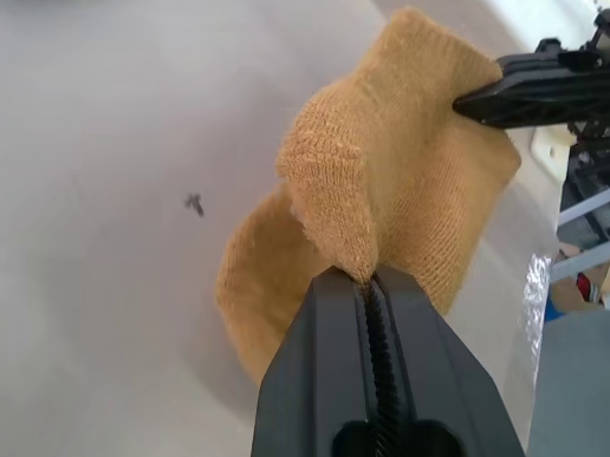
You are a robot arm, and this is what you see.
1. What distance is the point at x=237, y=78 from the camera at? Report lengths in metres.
0.205 metres
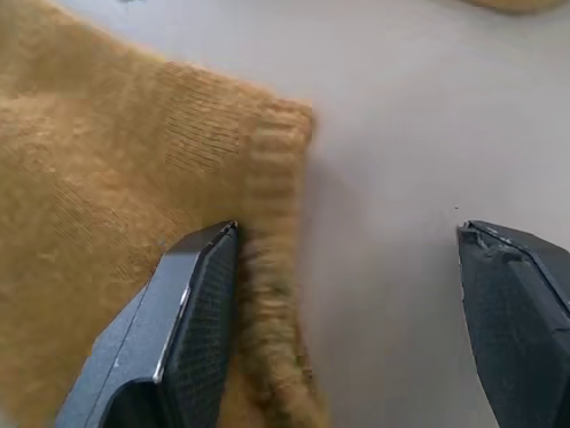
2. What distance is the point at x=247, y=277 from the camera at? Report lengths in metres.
0.097 metres
